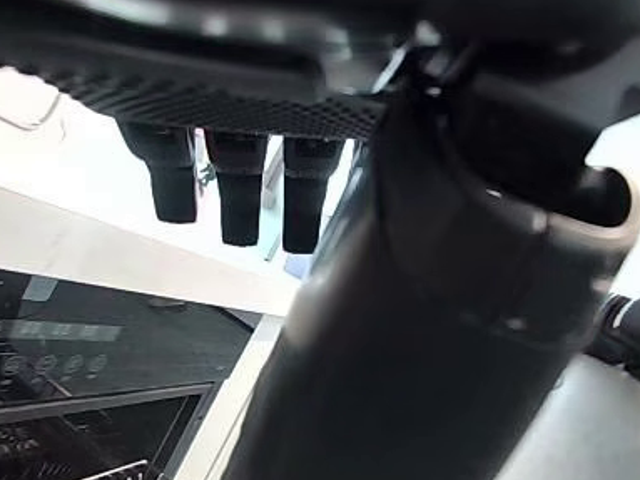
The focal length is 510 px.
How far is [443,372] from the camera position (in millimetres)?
64

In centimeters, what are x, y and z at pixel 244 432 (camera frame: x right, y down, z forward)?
(-1.3, 3.2, 8.4)

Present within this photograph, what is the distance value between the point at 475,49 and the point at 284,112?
0.097ft

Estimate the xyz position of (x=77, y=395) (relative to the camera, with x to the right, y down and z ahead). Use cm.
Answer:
(-19.2, 12.3, 39.8)

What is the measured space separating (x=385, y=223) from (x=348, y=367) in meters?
0.020

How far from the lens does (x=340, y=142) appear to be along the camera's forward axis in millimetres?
112

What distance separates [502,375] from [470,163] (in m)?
0.027

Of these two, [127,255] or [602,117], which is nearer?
[602,117]

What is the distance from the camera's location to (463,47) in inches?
2.18

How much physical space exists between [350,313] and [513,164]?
0.027m

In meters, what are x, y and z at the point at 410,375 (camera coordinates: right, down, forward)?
(0.012, 0.018, 0.065)

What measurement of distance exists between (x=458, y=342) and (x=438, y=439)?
0.61 inches

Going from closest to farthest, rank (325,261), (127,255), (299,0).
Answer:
(299,0)
(325,261)
(127,255)

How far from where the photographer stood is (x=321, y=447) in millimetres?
72

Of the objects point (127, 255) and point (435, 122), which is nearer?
point (435, 122)

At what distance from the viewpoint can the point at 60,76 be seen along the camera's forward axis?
0.199 ft

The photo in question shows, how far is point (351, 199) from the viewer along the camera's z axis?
0.233 feet

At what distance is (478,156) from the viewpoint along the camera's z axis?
0.061m

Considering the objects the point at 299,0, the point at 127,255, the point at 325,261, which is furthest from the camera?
the point at 127,255

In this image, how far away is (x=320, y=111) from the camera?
0.072 m

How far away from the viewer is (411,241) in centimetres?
6.1
